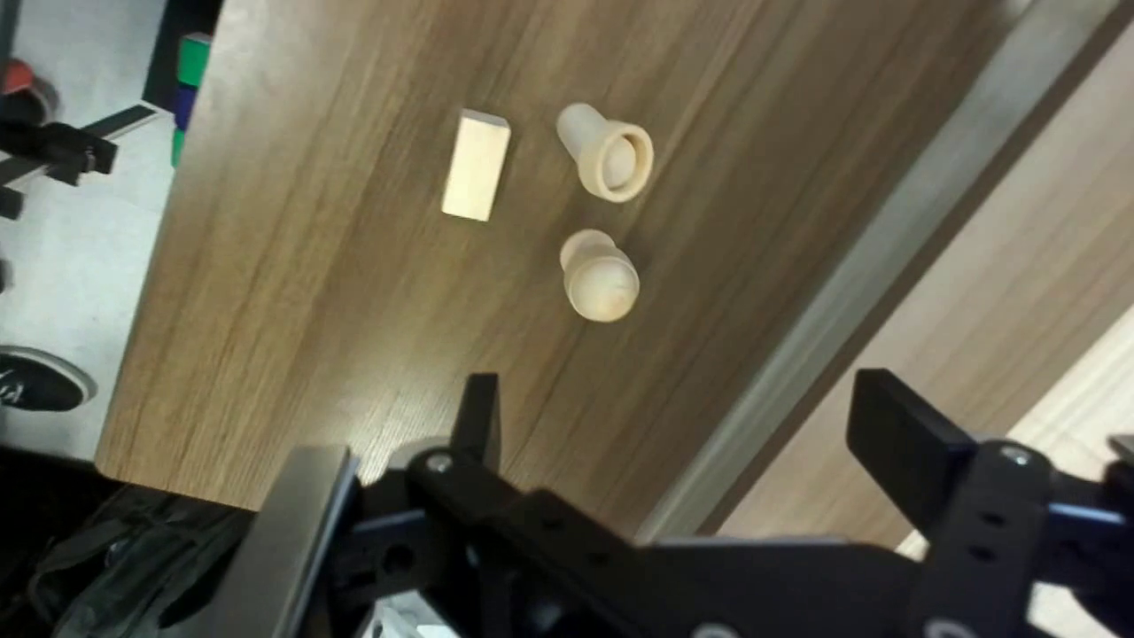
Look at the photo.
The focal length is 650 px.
What's the camera's distance to the block at (482, 129)?
38.7 centimeters
How wide do my fingers need to spread to hold the block at (482, 129)?
3.0 centimeters
wondering how long the block at (482, 129) is
6.4 centimeters
